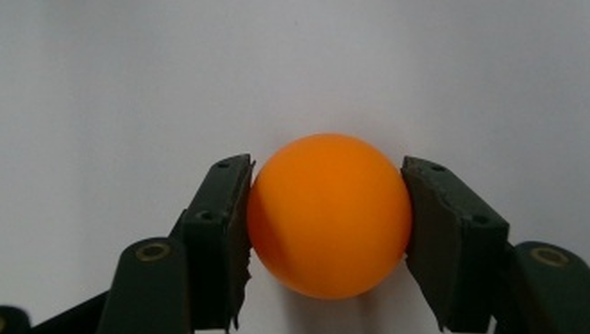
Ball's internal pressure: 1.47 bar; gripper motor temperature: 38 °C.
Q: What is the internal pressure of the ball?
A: 1.47 bar
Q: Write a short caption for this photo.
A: Orange ball held in a gripper
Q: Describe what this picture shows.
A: A smooth orange ball is held between the two dark jaws of a gripper, in front of a plain pale grey surface.
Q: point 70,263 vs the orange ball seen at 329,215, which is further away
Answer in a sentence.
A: I'd go with point 70,263.
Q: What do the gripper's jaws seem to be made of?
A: They look like dark plastic or rubber, with small metal-looking rings on them.
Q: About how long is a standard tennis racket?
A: About 69 cm (27 inches)
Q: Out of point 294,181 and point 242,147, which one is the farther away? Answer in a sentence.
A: Point 242,147 is further.
